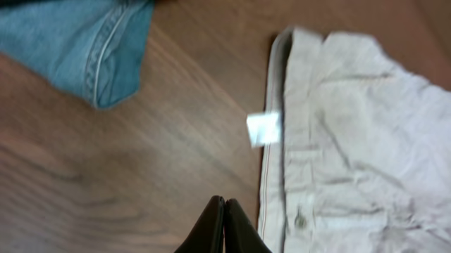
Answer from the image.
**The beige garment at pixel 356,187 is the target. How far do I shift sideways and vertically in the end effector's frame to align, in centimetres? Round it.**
Move 19 centimetres right and 16 centimetres down.

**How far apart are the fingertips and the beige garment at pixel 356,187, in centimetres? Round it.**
32 centimetres, roughly.

